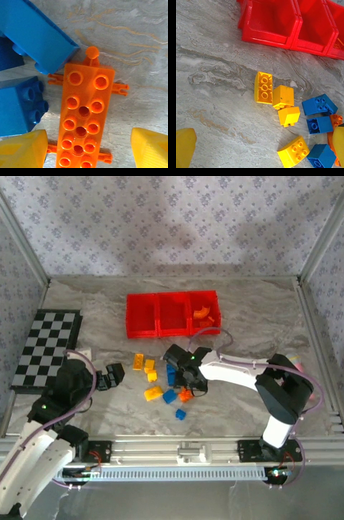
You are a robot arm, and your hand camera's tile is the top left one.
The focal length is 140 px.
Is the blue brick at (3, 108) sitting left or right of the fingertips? left
